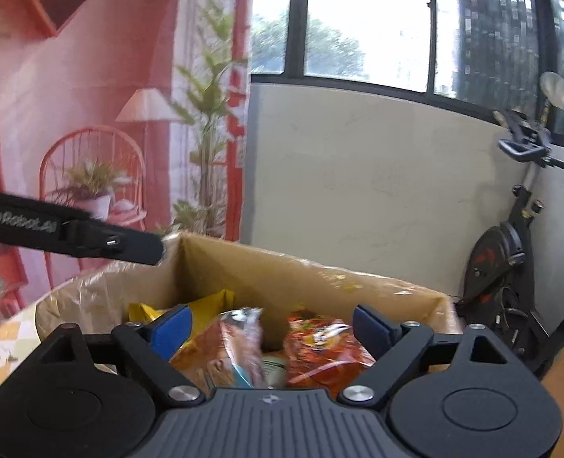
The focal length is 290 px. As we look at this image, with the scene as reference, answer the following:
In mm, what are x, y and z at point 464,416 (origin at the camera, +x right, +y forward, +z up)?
(37, 42, -37)

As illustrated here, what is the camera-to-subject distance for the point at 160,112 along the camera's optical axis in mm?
915

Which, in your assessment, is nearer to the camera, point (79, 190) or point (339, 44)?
point (79, 190)

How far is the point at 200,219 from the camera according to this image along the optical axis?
3.904 ft

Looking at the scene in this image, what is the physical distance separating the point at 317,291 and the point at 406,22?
153.4 centimetres

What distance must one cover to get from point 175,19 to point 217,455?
45.52 inches

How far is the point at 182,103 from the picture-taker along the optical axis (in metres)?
0.965

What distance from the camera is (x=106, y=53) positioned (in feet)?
2.260

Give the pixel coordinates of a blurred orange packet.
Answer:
(219,353)

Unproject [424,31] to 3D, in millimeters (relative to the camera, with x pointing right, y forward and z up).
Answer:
(730, 1123, 993)

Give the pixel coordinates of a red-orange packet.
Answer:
(324, 353)

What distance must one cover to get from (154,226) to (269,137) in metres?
0.701

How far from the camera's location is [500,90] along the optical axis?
1.107 metres

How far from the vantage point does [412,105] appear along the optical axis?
1.171 metres

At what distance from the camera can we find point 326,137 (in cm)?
132.9

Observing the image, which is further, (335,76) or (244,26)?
(335,76)

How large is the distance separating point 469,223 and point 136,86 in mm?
1537

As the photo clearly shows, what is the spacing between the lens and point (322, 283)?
24.5 centimetres

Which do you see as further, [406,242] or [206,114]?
[406,242]
